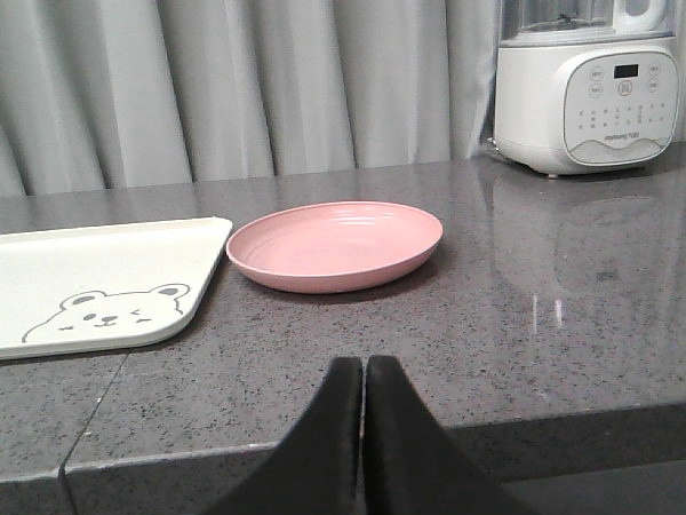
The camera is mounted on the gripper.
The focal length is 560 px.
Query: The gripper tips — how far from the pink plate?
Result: about 437 mm
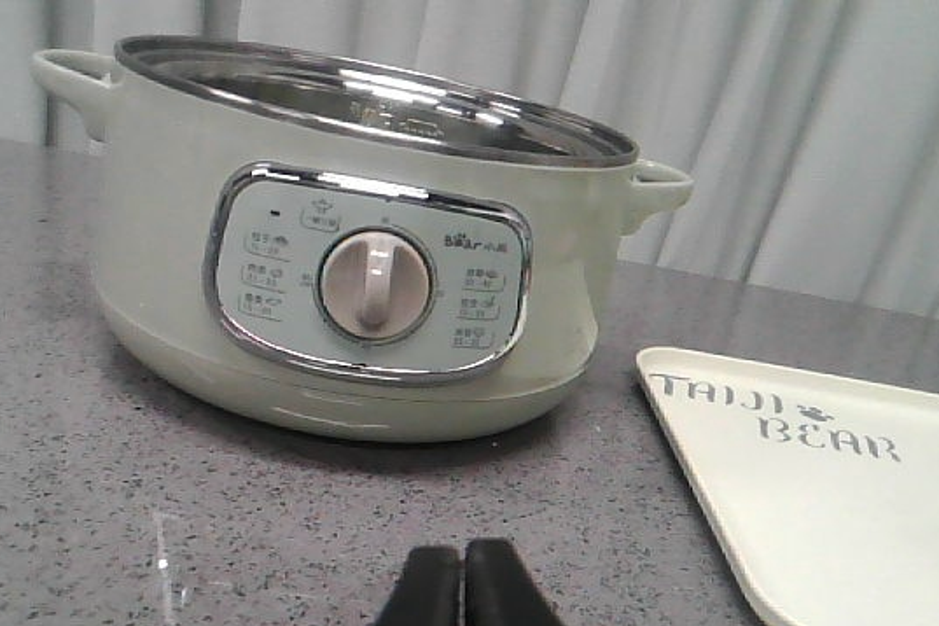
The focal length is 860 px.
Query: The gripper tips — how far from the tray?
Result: about 349 mm
